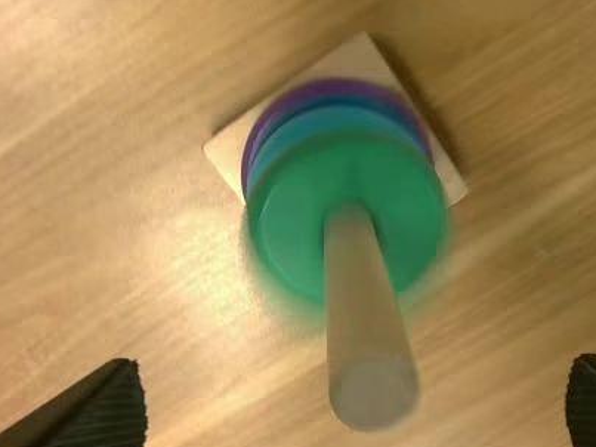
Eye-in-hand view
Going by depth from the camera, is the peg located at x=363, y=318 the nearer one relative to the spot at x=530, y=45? yes
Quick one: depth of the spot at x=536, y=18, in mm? around 242mm
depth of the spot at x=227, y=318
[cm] around 29.0cm
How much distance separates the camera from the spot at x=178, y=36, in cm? around 25.1cm
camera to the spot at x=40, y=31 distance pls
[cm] around 25.3cm
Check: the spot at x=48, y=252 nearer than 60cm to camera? yes
